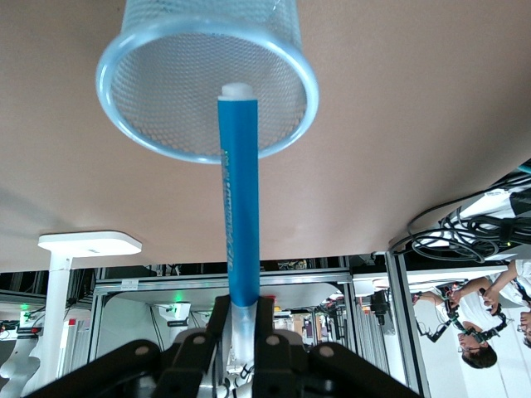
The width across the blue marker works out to 1.4cm.
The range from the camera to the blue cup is 18.6cm.
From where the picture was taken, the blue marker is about 12.5cm away.
